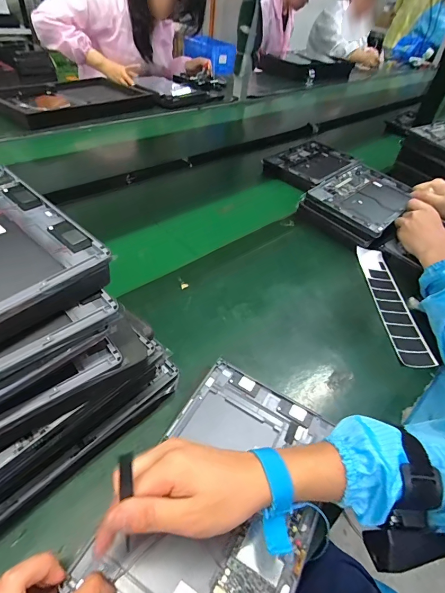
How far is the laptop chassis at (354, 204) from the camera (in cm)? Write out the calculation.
Endpoints: (305, 193), (392, 236)
True span ≈ 21.3 cm
Span in pixels = √((392 − 305)² + (236 − 193)²) = 97 px
Focal length ≈ 340 px
Depth = focal length × true span / span in pixels = 340 × 21.3 / 97 = 74.7 cm
